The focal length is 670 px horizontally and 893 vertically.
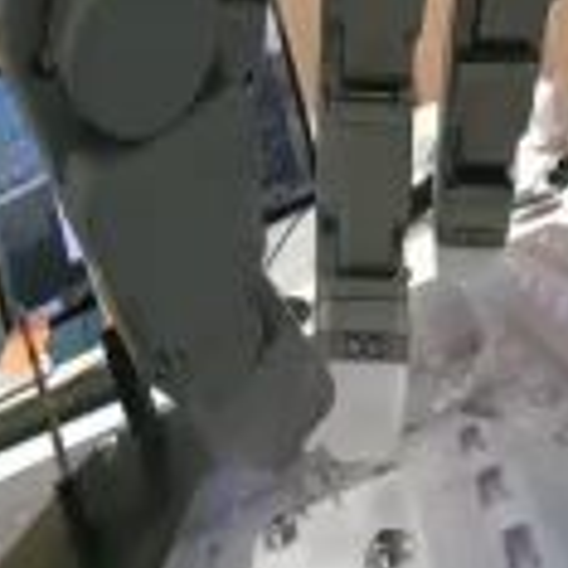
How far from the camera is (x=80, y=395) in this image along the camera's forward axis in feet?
2.898

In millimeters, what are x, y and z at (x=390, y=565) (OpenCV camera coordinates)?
(21, 41, 126)

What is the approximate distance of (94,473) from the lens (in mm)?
281

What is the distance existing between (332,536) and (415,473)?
0.030 meters

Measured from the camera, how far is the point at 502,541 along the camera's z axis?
129 millimetres

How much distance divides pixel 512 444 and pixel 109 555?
115mm

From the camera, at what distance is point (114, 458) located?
0.290 meters

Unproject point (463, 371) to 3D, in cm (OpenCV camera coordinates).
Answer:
(6.0, 2.2, 21.8)

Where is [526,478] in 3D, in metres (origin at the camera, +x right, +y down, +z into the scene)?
(0.055, 0.033, 0.144)

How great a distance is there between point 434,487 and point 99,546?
10.4cm

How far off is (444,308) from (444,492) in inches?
5.69

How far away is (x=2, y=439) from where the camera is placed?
34.67 inches

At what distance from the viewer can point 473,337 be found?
243 mm

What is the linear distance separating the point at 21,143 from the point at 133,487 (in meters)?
0.929

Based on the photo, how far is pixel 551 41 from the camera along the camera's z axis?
7.700 ft

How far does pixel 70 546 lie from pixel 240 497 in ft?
0.180

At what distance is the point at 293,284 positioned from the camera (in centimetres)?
98.8

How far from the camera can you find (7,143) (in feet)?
3.542
